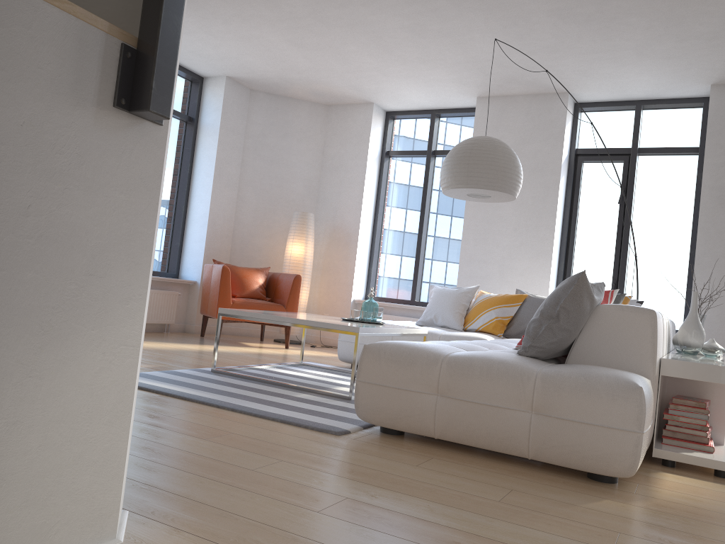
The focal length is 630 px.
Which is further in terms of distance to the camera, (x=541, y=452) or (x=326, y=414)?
(x=326, y=414)

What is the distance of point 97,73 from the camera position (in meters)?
1.10

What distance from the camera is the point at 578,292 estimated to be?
2.82 m

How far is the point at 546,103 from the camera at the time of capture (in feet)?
21.9

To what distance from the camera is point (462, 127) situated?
7.58m

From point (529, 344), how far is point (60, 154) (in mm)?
2290

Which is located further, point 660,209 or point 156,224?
point 660,209

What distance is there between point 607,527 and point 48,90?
6.26 feet

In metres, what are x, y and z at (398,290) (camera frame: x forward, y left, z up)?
(7.78, -0.45, -0.22)

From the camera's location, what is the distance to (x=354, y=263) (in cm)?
758

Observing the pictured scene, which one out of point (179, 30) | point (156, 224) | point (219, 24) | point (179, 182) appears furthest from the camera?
point (179, 182)

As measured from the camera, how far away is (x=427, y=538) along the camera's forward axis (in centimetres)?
168

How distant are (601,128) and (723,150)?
131 centimetres

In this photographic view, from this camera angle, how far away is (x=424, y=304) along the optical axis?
7470mm

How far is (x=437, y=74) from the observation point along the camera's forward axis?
649 centimetres

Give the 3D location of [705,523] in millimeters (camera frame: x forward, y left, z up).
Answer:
(2106, -1151, -842)

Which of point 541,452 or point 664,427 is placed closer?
point 541,452

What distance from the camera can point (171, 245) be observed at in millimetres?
7360

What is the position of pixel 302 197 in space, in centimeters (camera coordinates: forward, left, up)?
(785, 75, 93)

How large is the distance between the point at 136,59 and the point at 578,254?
20.7 ft

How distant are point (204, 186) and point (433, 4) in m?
3.49

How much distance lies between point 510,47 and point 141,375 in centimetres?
418

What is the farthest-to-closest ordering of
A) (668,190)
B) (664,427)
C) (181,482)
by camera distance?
(668,190)
(664,427)
(181,482)
